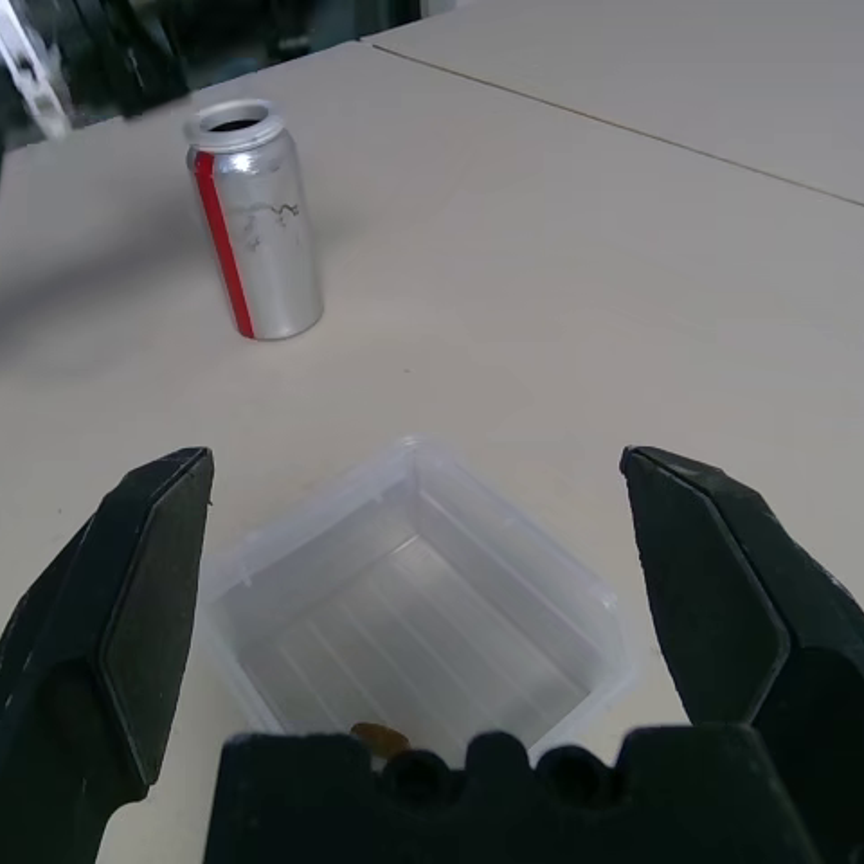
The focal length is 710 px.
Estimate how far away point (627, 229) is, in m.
0.468
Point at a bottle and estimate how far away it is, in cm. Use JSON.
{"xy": [258, 220], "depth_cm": 35.1}
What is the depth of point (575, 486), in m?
0.304
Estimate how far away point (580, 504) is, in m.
0.296
